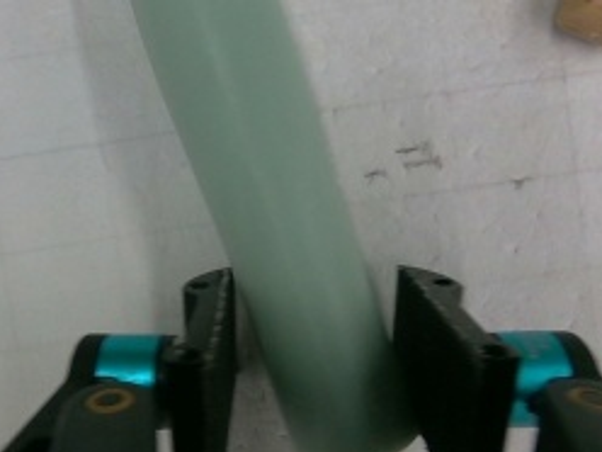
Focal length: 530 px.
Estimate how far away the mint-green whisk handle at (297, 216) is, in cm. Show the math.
Physical size ≈ 2.1 cm
Edge pixels: (223, 244), (344, 200)
Apparent size = √((344 - 223)² + (244 - 200)²) = 129 px
Depth = focal length × physical size / apparent size = 530 × 2.1 / 129 = 8.6 cm
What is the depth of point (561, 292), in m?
0.109
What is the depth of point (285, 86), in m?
0.083
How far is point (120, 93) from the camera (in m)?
0.108
